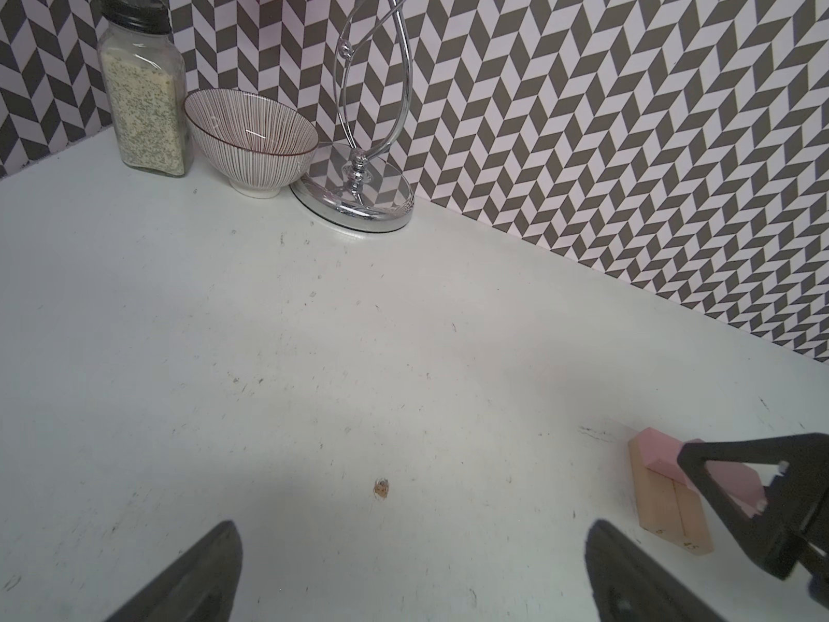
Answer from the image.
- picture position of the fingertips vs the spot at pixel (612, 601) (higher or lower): higher
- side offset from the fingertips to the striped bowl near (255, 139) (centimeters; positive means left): 15.5
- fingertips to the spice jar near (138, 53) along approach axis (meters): 0.267
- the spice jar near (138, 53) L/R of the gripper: left
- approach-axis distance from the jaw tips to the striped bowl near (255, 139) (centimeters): 36.4
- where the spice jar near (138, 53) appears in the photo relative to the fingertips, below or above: above
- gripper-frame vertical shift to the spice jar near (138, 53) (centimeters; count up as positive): 15.0
